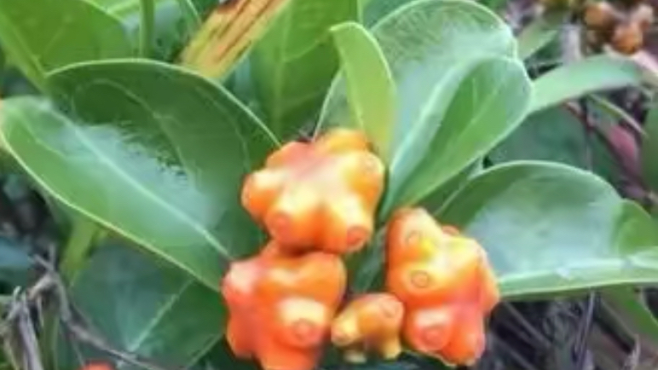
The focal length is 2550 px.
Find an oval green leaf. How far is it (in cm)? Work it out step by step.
Pixel: (146, 158)
Edge pixels: (13, 97), (255, 228)
Span in the image = sqrt((255 - 13)**2 + (228 - 97)**2) = 275 px
Physical span ~ 4.3 cm
Distance = focal length * physical span / span in the image = 2550 * 4.3 / 275 = 39.9 cm
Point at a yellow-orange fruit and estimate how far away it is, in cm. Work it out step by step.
Pixel: (319, 193)
Edge pixels: (251, 215), (383, 173)
Span in the image = sqrt((383 - 251)**2 + (215 - 173)**2) = 139 px
Physical span ~ 2.1 cm
Distance = focal length * physical span / span in the image = 2550 * 2.1 / 139 = 38.5 cm
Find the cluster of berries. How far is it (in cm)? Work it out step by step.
Pixel: (314, 269)
Edge pixels: (243, 203), (482, 322)
Span in the image = sqrt((482 - 243)**2 + (322 - 203)**2) = 267 px
Physical span ~ 4.0 cm
Distance = focal length * physical span / span in the image = 2550 * 4.0 / 267 = 38.2 cm
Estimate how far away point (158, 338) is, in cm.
42.2
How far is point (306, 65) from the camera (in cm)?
41.0
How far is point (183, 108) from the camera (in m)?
0.399
